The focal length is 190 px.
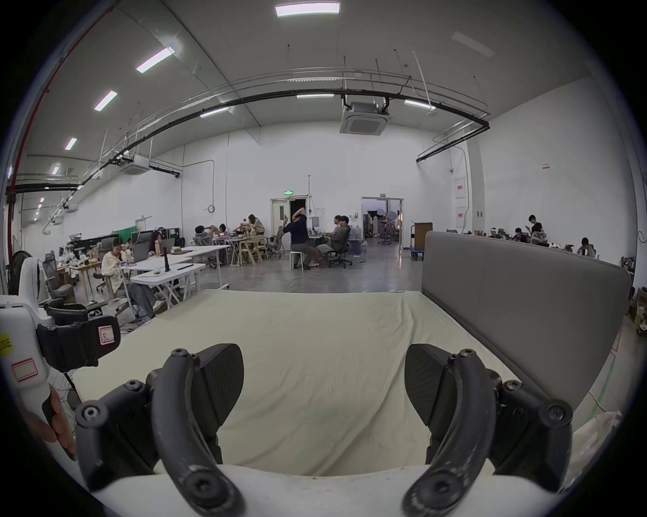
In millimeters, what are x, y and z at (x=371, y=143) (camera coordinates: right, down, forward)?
(1862, -4491, 6477)

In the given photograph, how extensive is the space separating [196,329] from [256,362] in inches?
19.73

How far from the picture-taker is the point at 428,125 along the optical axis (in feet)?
18.032

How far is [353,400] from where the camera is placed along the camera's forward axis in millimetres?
520

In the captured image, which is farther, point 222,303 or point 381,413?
point 222,303

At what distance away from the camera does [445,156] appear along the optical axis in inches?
244.18

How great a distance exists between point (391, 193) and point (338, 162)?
2340 mm

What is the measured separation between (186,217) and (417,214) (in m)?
9.432

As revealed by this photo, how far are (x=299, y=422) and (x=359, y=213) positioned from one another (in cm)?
706.9

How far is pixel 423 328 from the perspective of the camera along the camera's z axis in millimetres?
918

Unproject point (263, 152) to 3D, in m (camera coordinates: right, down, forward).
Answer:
(-2.270, -3.999, 6.307)

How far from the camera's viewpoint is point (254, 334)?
93.1 cm

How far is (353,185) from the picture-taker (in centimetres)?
679.9

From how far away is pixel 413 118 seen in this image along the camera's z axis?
531.9cm

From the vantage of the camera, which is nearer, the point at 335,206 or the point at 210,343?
the point at 210,343

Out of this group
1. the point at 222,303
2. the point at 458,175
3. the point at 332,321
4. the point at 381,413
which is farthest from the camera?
the point at 458,175

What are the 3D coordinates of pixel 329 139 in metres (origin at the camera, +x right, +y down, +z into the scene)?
(0.212, -4.548, 6.375)

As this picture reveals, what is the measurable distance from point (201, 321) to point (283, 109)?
6.955 meters

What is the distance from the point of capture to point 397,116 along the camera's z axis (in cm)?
537.0

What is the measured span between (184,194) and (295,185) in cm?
472.5

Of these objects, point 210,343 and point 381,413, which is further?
point 210,343

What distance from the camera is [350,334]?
3.062 ft

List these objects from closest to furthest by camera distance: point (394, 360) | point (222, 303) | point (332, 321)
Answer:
point (394, 360)
point (332, 321)
point (222, 303)
